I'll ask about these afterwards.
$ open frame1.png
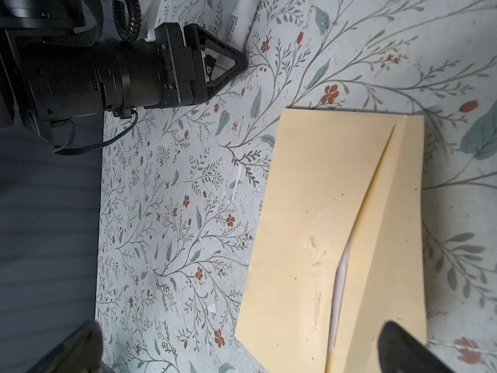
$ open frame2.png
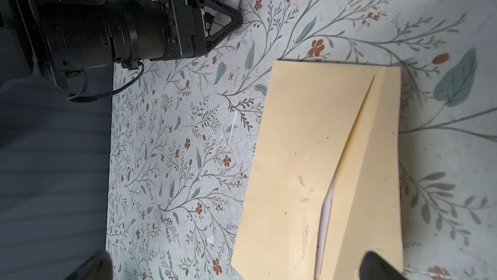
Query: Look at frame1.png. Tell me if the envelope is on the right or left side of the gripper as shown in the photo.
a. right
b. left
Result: a.
